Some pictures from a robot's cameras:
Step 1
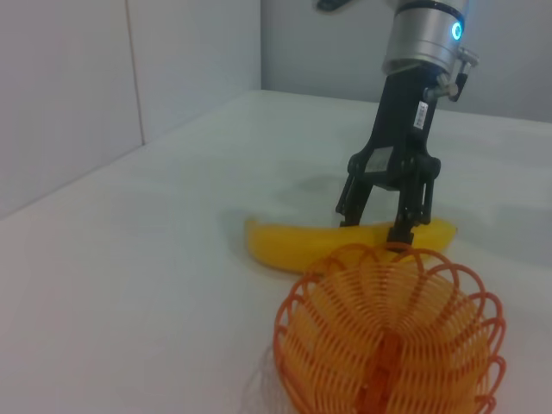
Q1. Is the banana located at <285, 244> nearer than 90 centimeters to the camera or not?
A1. Yes.

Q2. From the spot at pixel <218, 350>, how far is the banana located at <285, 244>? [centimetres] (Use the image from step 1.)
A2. 11.2

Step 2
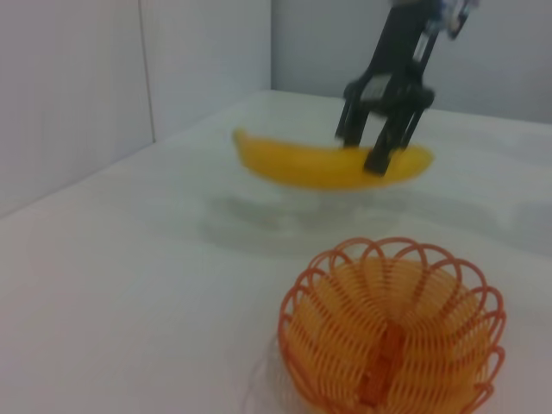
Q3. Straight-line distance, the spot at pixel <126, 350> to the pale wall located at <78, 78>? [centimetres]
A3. 32.9

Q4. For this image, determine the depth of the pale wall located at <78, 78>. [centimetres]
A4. 55.9

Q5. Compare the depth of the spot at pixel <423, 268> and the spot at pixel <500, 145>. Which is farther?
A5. spot at pixel <500, 145>

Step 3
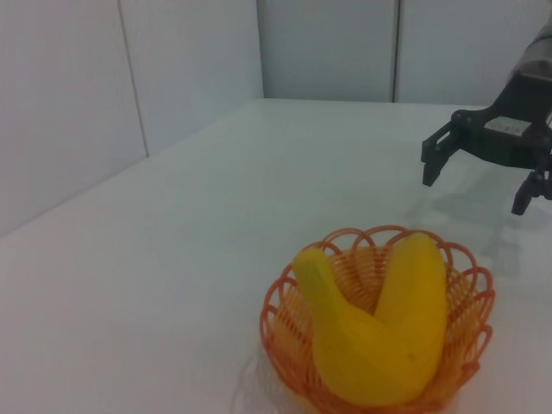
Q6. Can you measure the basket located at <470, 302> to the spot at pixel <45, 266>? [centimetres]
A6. 35.0

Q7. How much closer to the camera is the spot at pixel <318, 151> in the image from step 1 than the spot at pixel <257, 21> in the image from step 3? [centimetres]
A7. 24.4

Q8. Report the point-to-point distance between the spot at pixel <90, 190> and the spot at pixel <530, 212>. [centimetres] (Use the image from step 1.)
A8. 46.0

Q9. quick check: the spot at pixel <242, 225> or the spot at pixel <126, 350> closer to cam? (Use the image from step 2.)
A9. spot at pixel <126, 350>

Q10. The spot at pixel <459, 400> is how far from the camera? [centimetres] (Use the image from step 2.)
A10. 29.4

